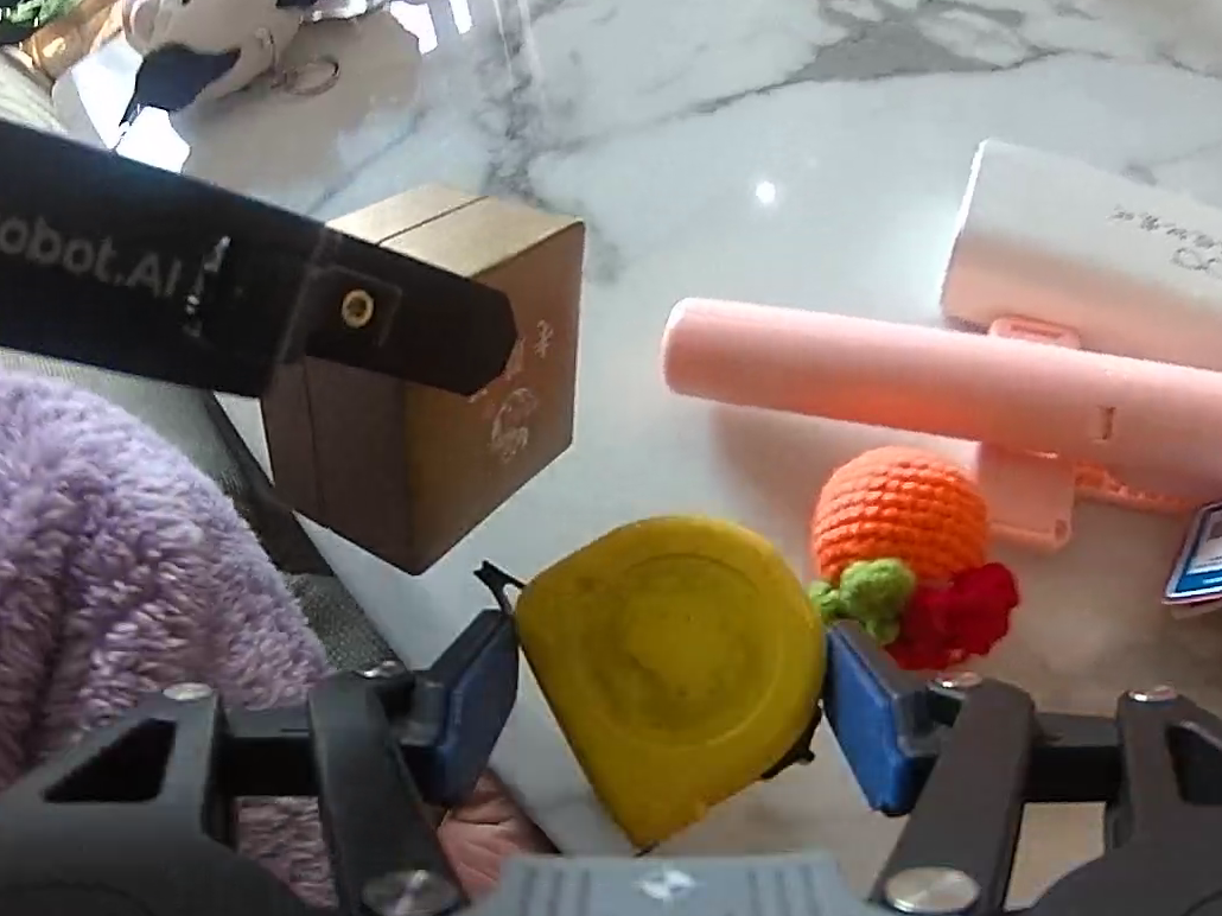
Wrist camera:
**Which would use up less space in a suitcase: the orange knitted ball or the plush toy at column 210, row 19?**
the orange knitted ball

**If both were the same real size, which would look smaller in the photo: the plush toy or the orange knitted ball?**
the plush toy

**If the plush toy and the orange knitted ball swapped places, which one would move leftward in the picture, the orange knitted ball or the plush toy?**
the orange knitted ball

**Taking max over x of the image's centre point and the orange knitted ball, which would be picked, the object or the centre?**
the object

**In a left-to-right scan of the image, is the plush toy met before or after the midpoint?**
before

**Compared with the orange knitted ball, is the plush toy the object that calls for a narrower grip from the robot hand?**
no

